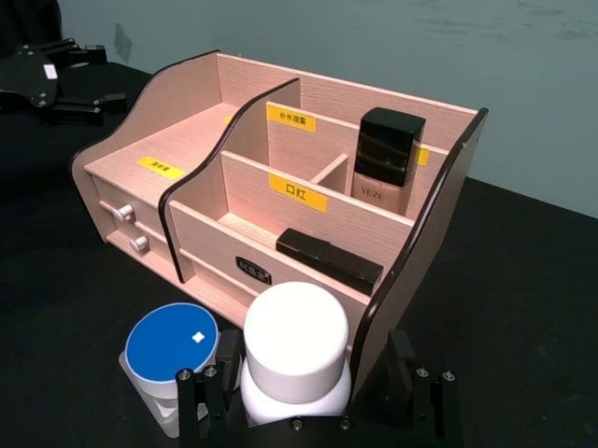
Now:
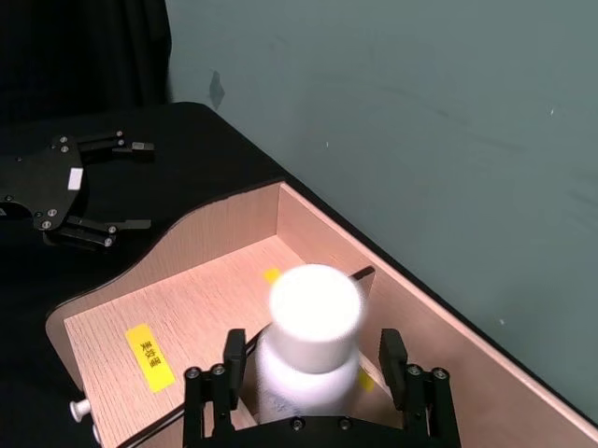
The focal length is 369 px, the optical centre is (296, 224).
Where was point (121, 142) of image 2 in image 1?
[75, 46]
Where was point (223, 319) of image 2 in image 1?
[204, 144]
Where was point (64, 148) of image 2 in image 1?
[30, 52]
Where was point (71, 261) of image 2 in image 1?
[49, 181]
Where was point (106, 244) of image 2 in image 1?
[95, 111]
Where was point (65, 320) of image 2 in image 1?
[85, 166]
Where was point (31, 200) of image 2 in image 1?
[23, 90]
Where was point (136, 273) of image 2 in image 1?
[129, 128]
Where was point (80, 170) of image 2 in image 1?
[52, 65]
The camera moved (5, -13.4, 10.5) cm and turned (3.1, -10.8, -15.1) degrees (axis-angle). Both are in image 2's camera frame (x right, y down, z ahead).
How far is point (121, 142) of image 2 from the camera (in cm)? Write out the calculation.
Same point in image 1: (75, 46)
Lens distortion: small
Corrected for the turn = (75, 46) rotated by (-3.1, 10.8, 15.1) degrees = (209, 45)
Shift in y = 45 - 142 = -97 px
Pixels from centre = 45 - 224 = -179 px
Depth = (focal length * move down - pixels from centre * move ahead) / shift = (369 * (-13.4) - (-179) * 10.5) / (-97) = (-4944.6 - (-1879.5)) / (-97) = -3065.1 / (-97) = 31.6 cm
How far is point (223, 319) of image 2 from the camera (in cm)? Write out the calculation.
Same point in image 1: (204, 144)
Lens distortion: small
Corrected for the turn = (204, 144) rotated by (-3.1, 10.8, 15.1) degrees = (296, 155)
Shift in y = 155 - 319 = -164 px
Pixels from centre = 155 - 224 = -69 px
Depth = (focal length * move down - pixels from centre * move ahead) / shift = (369 * (-13.4) - (-69) * 10.5) / (-164) = (-4944.6 - (-724.5)) / (-164) = -4220.1 / (-164) = 25.7 cm
